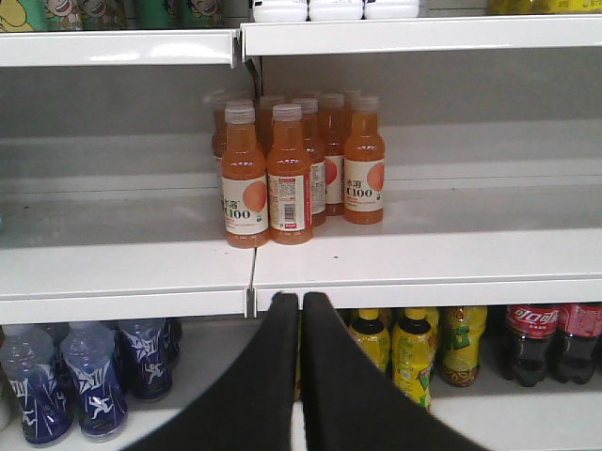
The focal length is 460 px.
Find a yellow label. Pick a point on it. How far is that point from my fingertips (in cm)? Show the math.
Where the fingertips would meet: pixel (298, 327), depth ≈ 12.0 cm
Yellow label: pixel (412, 351), depth ≈ 68.5 cm
Forward = object depth - fingertip depth = 68.5 - 12.0 = 56.5 cm
Right of the fingertips ≈ 16.8 cm
Down from the fingertips ≈ 17.6 cm
Straight-line distance = √(forward² + right² + down²) = √(56.5² + 16.8² + 17.6²) = 61.5 cm
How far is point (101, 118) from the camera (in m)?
0.831
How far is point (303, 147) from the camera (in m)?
0.643
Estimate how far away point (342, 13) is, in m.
0.536
